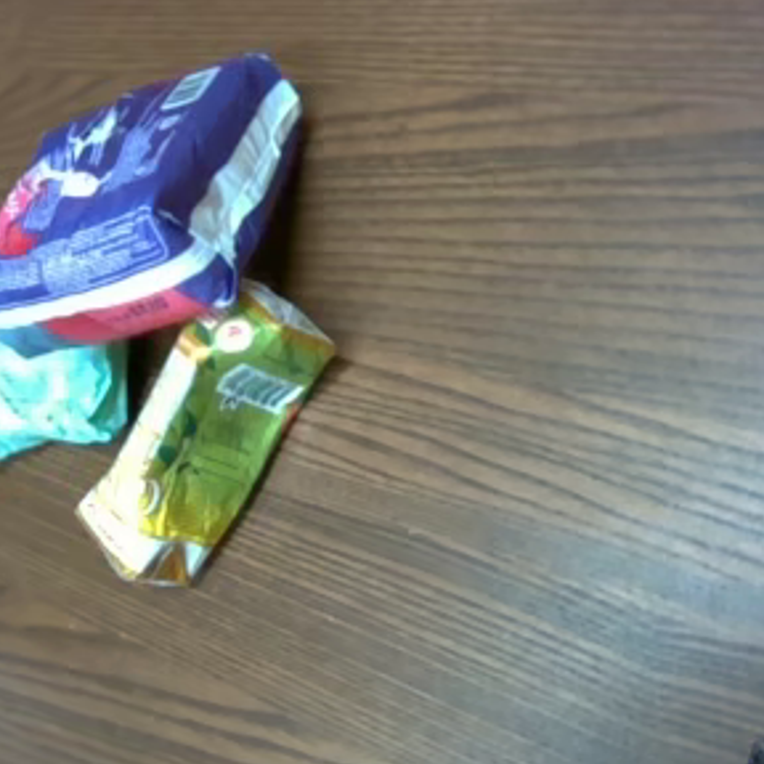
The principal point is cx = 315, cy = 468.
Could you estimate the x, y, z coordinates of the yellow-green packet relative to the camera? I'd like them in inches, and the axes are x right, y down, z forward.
(-2.6, 0.7, 14.2)
